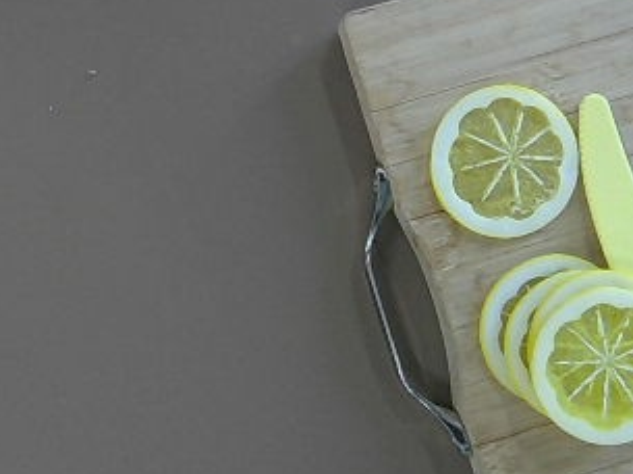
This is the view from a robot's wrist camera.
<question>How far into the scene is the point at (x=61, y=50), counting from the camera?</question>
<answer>About 15.0 inches.</answer>
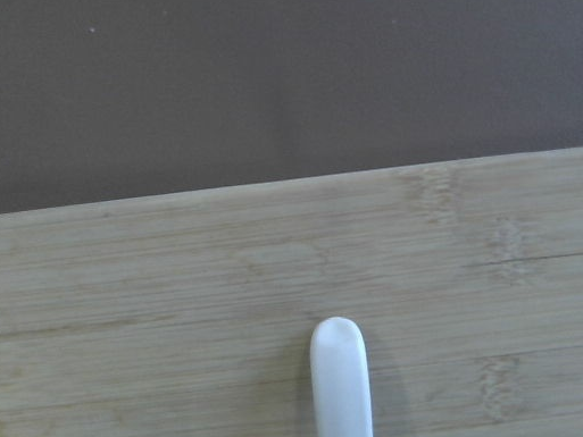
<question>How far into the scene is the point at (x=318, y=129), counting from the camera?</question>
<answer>About 7.1 inches.</answer>
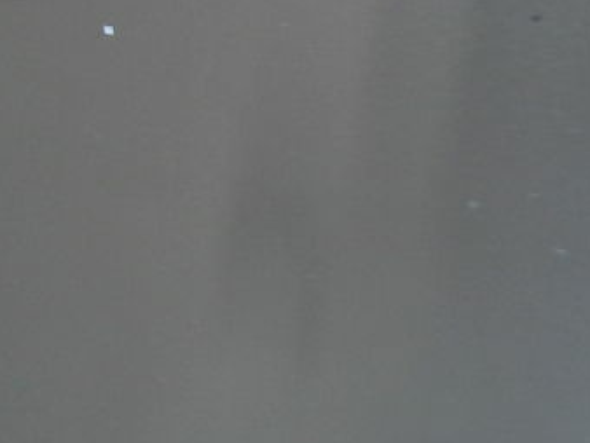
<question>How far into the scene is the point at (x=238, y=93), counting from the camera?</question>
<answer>About 11.1 inches.</answer>
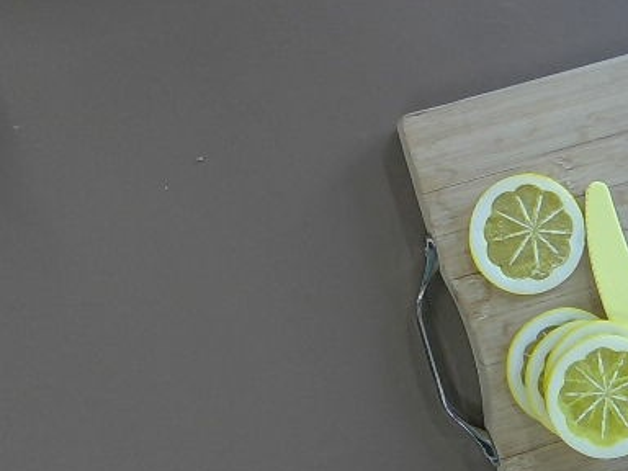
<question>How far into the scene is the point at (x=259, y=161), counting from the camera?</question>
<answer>About 15.2 inches.</answer>
